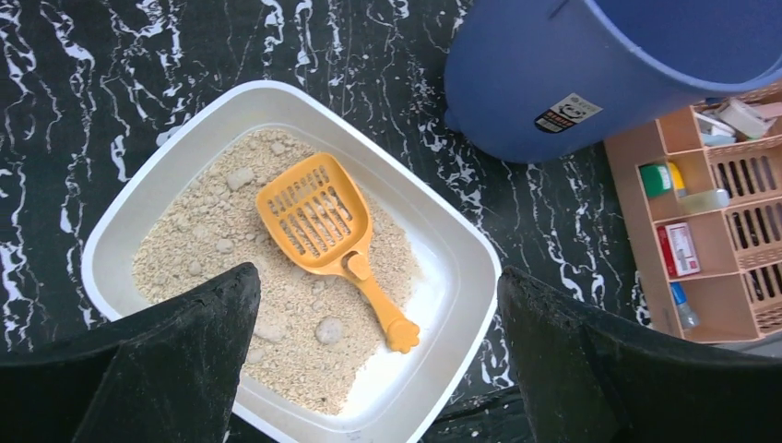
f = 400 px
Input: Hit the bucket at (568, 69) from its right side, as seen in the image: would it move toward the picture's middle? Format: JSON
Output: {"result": "yes"}
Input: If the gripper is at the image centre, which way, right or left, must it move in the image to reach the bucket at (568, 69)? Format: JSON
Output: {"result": "right"}
